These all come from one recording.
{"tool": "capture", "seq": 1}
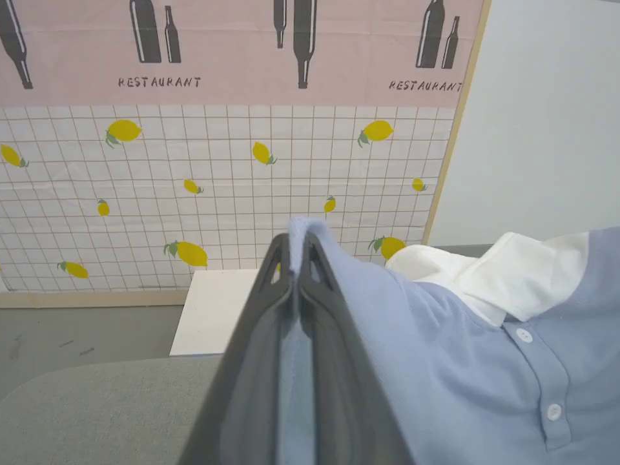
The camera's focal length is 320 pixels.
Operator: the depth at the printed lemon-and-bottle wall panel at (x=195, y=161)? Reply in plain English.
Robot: 28.0 inches.
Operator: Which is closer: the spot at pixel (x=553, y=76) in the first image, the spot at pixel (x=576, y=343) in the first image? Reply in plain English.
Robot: That's the spot at pixel (x=576, y=343) in the first image.
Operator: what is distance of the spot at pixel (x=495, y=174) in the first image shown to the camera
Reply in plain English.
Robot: About 41.5 inches from the camera.
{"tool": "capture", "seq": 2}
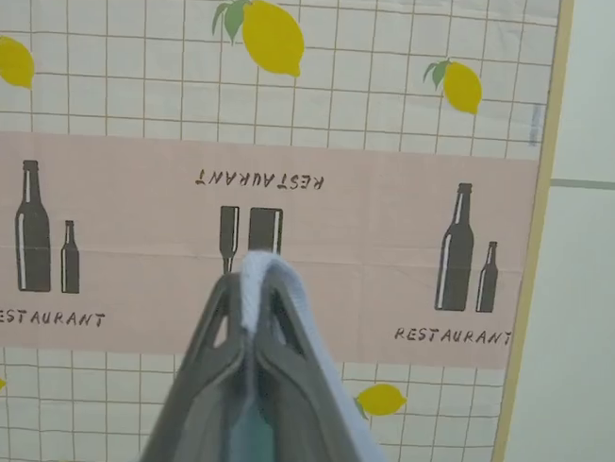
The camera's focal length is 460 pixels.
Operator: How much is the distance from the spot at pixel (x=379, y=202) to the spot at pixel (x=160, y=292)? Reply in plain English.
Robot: Estimated: 12.5 inches.
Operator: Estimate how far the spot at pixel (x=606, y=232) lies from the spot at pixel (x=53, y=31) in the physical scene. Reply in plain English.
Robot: Straight line: 37.1 inches.
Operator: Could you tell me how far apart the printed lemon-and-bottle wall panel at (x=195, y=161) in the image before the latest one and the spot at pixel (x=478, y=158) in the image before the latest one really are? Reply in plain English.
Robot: My estimate is 33.4 inches.
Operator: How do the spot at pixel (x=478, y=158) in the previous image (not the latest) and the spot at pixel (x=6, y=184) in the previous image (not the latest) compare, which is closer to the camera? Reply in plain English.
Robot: That would be the spot at pixel (x=6, y=184) in the previous image (not the latest).
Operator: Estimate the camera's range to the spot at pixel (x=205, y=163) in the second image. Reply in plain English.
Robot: The spot at pixel (x=205, y=163) in the second image sits about 23.2 inches away.
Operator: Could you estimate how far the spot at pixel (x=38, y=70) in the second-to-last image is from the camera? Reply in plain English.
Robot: Around 22.0 inches.
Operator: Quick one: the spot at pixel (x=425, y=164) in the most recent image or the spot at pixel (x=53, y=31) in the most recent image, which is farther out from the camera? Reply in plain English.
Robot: The farther one is the spot at pixel (x=425, y=164) in the most recent image.
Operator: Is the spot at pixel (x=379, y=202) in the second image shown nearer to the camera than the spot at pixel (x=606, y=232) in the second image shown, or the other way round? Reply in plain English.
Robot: The spot at pixel (x=379, y=202) in the second image shown.
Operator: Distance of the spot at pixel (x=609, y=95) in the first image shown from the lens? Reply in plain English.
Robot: 37.9 inches or so.
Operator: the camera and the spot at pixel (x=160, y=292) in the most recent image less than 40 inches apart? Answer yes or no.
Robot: yes
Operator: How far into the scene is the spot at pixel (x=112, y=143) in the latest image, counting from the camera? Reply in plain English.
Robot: Roughly 22.1 inches from the viewpoint.
